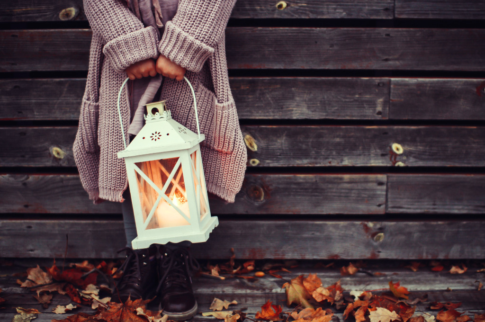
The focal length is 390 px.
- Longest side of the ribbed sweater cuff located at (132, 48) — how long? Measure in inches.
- 4.8 inches
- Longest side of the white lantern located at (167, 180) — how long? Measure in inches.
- 12.6 inches
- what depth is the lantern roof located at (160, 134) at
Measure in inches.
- 33.8 inches
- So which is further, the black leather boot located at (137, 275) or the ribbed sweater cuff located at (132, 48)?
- the black leather boot
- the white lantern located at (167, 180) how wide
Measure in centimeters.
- 16.7 centimeters
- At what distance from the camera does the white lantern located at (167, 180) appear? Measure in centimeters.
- 85.6 centimeters
